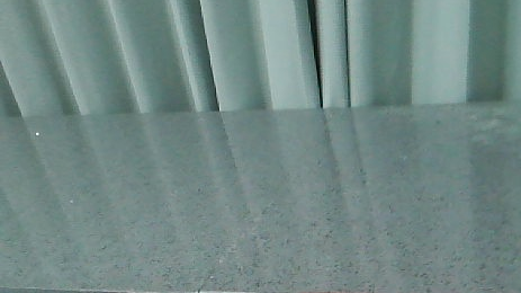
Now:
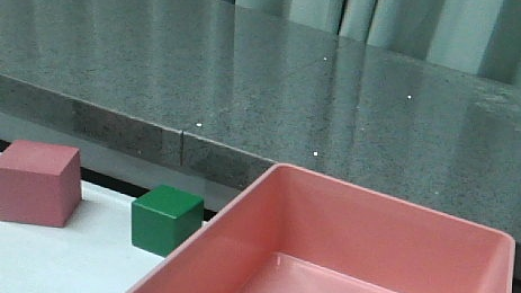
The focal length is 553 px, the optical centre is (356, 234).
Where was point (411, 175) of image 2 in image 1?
[427, 258]
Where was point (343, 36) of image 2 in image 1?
[327, 107]
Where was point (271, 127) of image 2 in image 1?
[281, 251]
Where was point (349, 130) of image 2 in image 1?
[356, 224]
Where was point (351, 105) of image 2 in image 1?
[351, 191]
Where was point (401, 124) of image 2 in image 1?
[404, 196]
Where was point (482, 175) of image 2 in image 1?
[498, 230]
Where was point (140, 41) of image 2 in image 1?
[140, 193]
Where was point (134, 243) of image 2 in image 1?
out of view
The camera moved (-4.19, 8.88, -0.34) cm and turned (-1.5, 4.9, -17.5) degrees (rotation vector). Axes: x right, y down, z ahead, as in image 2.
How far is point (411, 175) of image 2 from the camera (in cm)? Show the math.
Match in image 1: (427, 258)
Lens distortion: small
With the camera's turn undone = (427, 258) rotated by (1.5, -4.9, 17.5) degrees = (372, 257)
Parallax in y = 257 − 175 = 82 px
Pixels from centre = 257 − 234 = 23 px
Depth = (focal length × move down − pixels from centre × move ahead) ÷ parallax = (553 × 8.88 − 23 × (-0.34)) ÷ 82 = (4910.64 − (-7.82)) ÷ 82 = 4918.46 ÷ 82 = 60.0 cm
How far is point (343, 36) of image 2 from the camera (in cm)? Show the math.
Match in image 1: (327, 107)
Lens distortion: small
With the camera's turn undone = (327, 107) rotated by (1.5, -4.9, 17.5) degrees = (322, 81)
Parallax in y = 81 − 36 = 45 px
Pixels from centre = 81 − 234 = -153 px
Depth = (focal length × move down − pixels from centre × move ahead) ÷ parallax = (553 × 8.88 − (-153) × (-0.34)) ÷ 45 = (4910.64 − 52.02) ÷ 45 = 4858.62 ÷ 45 = 108.0 cm
